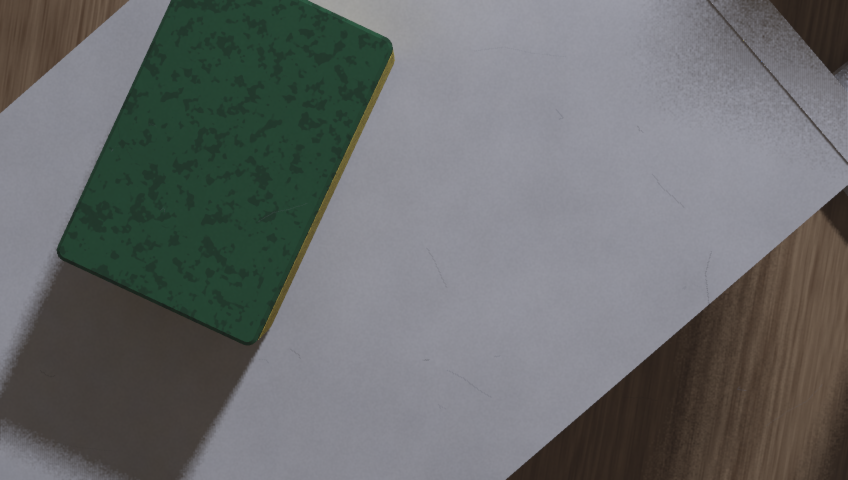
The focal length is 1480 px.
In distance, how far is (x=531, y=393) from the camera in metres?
0.418

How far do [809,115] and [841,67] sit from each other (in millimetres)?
196

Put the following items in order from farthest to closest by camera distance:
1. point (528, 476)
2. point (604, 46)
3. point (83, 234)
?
point (528, 476) > point (604, 46) > point (83, 234)

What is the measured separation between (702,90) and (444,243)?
84 mm

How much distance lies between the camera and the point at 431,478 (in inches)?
16.47

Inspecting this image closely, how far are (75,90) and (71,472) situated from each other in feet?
0.352

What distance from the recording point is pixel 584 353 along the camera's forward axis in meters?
0.417

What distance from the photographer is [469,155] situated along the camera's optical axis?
0.415 metres

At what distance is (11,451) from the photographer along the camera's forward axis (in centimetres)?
41.8

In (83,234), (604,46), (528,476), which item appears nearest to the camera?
(83,234)

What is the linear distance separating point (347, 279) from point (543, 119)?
7.1cm

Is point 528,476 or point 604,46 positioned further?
point 528,476

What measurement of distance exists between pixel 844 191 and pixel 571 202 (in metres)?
0.228

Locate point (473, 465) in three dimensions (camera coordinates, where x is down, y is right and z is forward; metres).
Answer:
(0.064, 0.014, 0.418)

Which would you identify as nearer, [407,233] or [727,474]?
[407,233]

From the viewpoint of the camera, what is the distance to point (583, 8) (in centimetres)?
41.4

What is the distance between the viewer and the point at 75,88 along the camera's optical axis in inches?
16.30

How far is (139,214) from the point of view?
1.233 feet

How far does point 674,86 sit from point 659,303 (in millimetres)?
61

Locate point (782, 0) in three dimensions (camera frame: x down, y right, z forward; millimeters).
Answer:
(-97, 146, 603)

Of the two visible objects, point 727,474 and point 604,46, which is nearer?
point 604,46

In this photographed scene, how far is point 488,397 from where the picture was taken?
418 mm

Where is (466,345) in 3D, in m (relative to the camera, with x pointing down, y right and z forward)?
(0.030, 0.012, 0.417)
